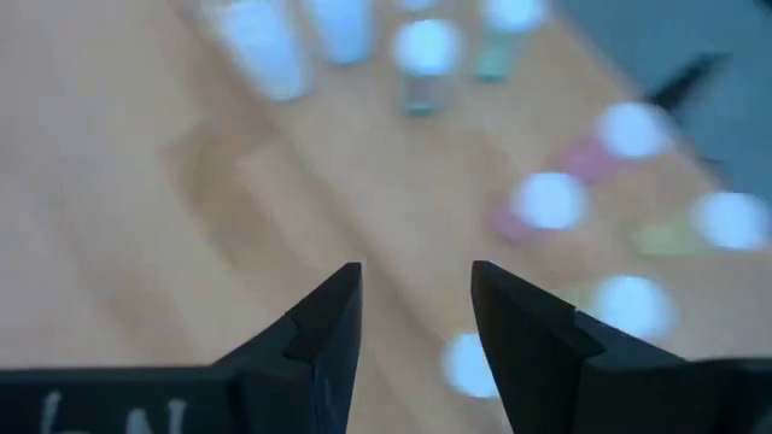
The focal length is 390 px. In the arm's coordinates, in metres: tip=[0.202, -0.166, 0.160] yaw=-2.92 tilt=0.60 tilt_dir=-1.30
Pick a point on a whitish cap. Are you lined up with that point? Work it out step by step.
Whitish cap: at (730, 215)
Where the gripper would land, going straight down: (408, 296)
Error right in the picture ≈ 0.142 m
Error up in the picture ≈ 0.034 m
Picture right, in the arm's axes = (cos(yaw), sin(yaw)) = (cos(-2.92), sin(-2.92)) = (-0.976, -0.220)
Picture up, in the arm's axes = (-sin(yaw), cos(yaw)) = (0.220, -0.976)
Move = error right * picture right + error up * picture up = 0.142 * (-0.976, -0.220) + 0.034 * (0.220, -0.976) = (-0.131, -0.064) m
New position = tip + move = (0.202, -0.166) + (-0.131, -0.064) = (0.071, -0.230) m
Distance to move = sqrt((-0.131)^2 + (-0.064)^2) = 0.146 m
Lined up (within 0.02 m)? 0.146 >= 0.02, so no
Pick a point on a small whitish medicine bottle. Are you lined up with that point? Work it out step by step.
Small whitish medicine bottle: at (427, 37)
Where the gripper would land, going straight down: (408, 296)
Error right in the picture ≈ 0.008 m
Error up in the picture ≈ 0.123 m
Picture right, in the arm's axes = (cos(yaw), sin(yaw)) = (cos(-2.92), sin(-2.92)) = (-0.976, -0.220)
Picture up, in the arm's axes = (-sin(yaw), cos(yaw)) = (0.220, -0.976)
Move = error right * picture right + error up * picture up = 0.008 * (-0.976, -0.220) + 0.123 * (0.220, -0.976) = (0.019, -0.122) m
New position = tip + move = (0.202, -0.166) + (0.019, -0.122) = (0.221, -0.288) m
Distance to move = sqrt(0.019^2 + (-0.122)^2) = 0.123 m
Lined up (within 0.02 m)? 0.123 >= 0.02, so no
